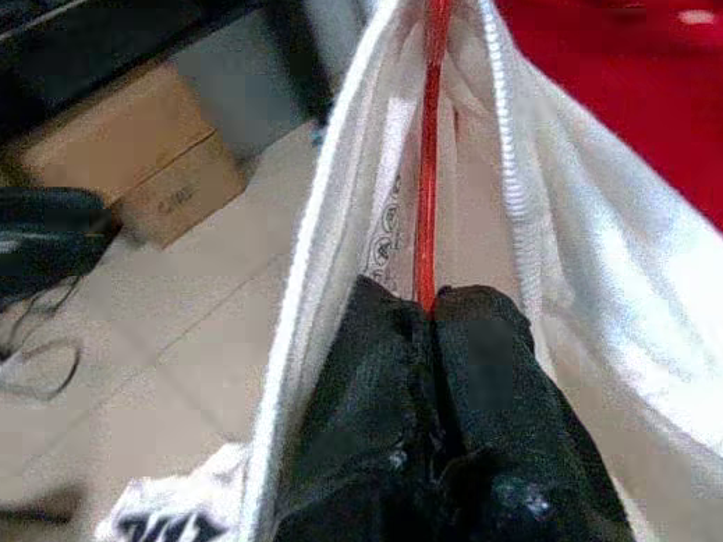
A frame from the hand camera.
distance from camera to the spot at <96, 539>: 101 centimeters
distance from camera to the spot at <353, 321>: 7 centimeters
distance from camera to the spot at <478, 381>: 6 centimeters
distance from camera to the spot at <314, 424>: 6 centimeters
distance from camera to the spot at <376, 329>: 7 centimeters
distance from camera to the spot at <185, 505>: 98 centimeters
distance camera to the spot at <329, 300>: 8 centimeters
